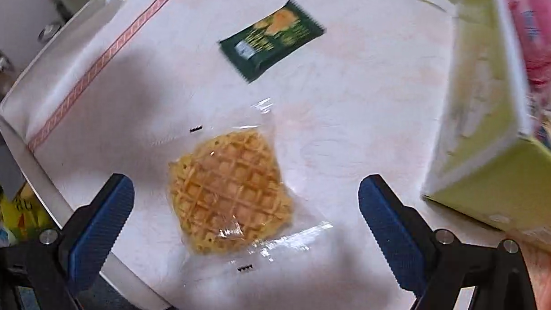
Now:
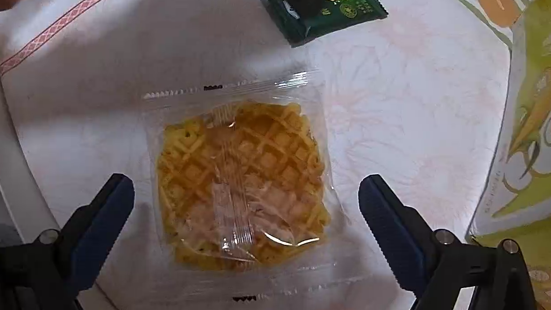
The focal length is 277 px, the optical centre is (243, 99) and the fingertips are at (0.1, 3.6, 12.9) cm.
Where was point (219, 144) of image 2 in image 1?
[206, 168]
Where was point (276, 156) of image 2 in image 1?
[245, 168]
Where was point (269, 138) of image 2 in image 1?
[238, 157]
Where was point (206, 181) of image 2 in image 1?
[202, 195]
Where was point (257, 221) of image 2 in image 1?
[239, 213]
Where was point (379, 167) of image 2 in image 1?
[330, 158]
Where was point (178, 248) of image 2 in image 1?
[194, 241]
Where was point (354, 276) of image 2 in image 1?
[320, 240]
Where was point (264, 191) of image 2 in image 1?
[240, 193]
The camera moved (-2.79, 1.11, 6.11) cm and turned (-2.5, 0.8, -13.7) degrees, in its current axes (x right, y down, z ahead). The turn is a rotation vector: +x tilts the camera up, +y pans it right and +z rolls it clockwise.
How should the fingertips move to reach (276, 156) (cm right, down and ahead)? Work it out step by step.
Match in image 1: (245, 168)
Lens distortion: small
Corrected for the turn = (245, 168) rotated by (2.5, -0.8, 13.7) degrees = (226, 154)
Parallax in x = 226 - 276 = -50 px
Pixels from centre = 226 - 243 = -17 px
Depth = (focal length * move right - pixels from centre * move ahead) / parallax = (277 * (-2.79) - (-17) * 6.11) / (-50) = (-772.83 - (-103.87)) / (-50) = -668.96 / (-50) = 13.4 cm
Right of the camera = (x - centre x) * depth / focal length = (276 - 243) * 13.4 / 277 = 1.6 cm
Down from the camera = (y - centre y) * depth / focal length = (156 - 99) * 13.4 / 277 = 2.8 cm
From the fingertips = (right, down, depth) - fingertips = (1.6, 2.8, 13.4) - (0.1, 3.6, 12.9) = (1.5, -0.8, 0.5) cm
If I closed now, would that point be between the fingertips? maybe
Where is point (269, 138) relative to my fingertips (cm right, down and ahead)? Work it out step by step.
Match in image 1: (238, 157)
Lens distortion: small
Corrected for the turn = (238, 157) rotated by (2.5, -0.8, 13.7) degrees = (222, 141)
Parallax in x = 222 - 269 = -47 px
Pixels from centre = 222 - 243 = -21 px
Depth = (focal length * move right - pixels from centre * move ahead) / parallax = (277 * (-2.79) - (-21) * 6.11) / (-47) = (-772.83 - (-128.31)) / (-47) = -644.52 / (-47) = 13.7 cm
Right of the camera = (x - centre x) * depth / focal length = (269 - 243) * 13.7 / 277 = 1.3 cm
Down from the camera = (y - centre y) * depth / focal length = (138 - 99) * 13.7 / 277 = 1.9 cm
From the fingertips = (right, down, depth) - fingertips = (1.3, 1.9, 13.7) - (0.1, 3.6, 12.9) = (1.2, -1.7, 0.8) cm
If I closed now, would that point be between the fingertips? maybe
